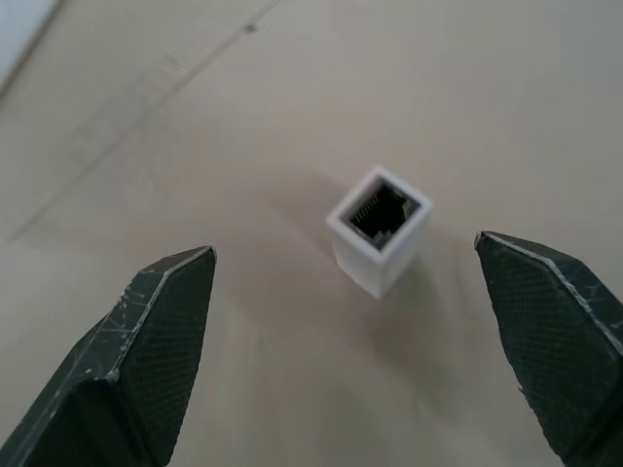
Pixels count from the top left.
Query: Quick one: pixel x=508, y=324 or pixel x=364, y=363, which is farther out from the camera?
Result: Pixel x=364, y=363
Query: Tell me how far into the scene pixel x=109, y=160 sits, measured from the camera. [mm] A rough figure will do.
Result: Around 177 mm
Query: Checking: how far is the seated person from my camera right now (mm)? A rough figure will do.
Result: I don't see any seated person in this image.
